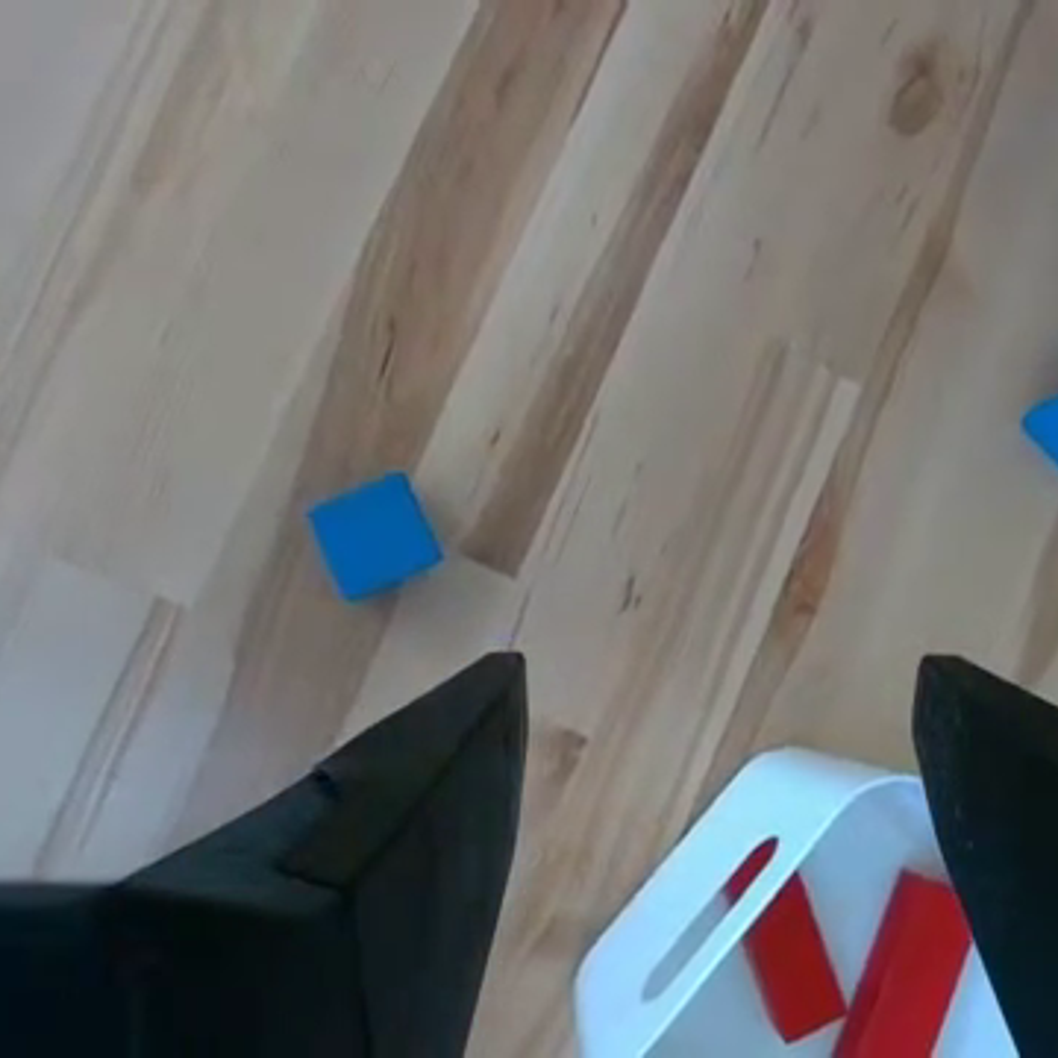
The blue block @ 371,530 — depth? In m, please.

0.287 m

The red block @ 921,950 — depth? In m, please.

0.342 m

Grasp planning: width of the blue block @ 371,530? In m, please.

0.031 m

